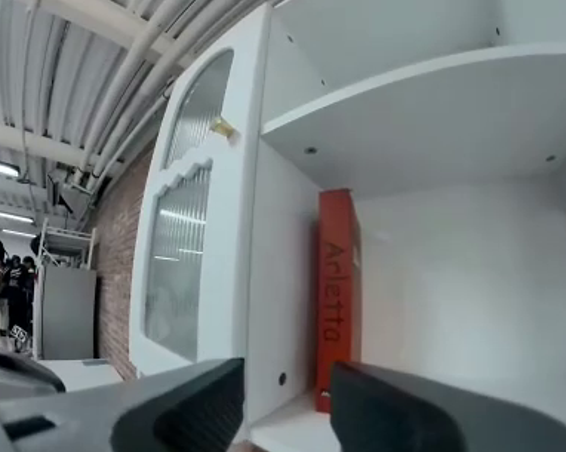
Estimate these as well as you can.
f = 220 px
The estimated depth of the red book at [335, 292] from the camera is 230 millimeters.
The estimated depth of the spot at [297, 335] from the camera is 249 millimeters.
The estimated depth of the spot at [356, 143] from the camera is 252 millimeters.
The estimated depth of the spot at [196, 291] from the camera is 237 millimeters.
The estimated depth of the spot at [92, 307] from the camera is 1656 millimeters.
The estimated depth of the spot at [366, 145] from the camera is 255 millimeters.
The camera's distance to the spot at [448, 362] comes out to 246 millimeters.
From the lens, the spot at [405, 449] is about 39 millimeters away.
